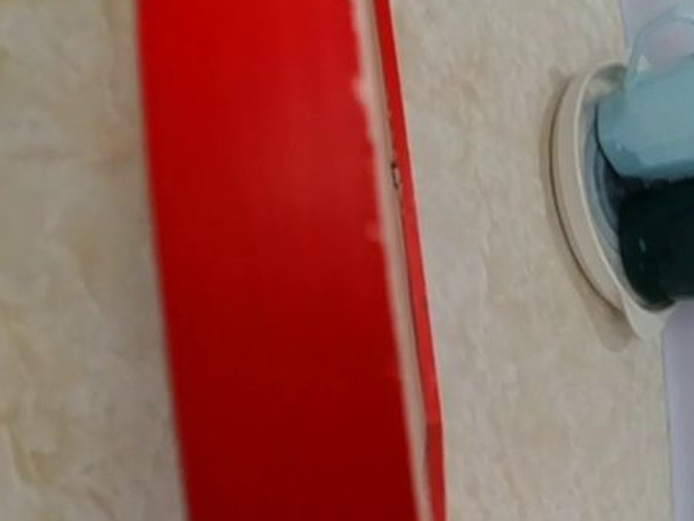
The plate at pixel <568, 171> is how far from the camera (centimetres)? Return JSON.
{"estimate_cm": 50.1}
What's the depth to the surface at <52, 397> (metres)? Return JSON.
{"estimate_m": 0.275}
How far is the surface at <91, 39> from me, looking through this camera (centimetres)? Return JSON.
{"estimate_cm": 30.5}
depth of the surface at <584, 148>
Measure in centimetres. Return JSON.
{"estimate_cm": 52.6}
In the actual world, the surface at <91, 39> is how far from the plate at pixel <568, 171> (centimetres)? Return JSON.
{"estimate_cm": 31.6}
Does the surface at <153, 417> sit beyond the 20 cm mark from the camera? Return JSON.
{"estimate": true}
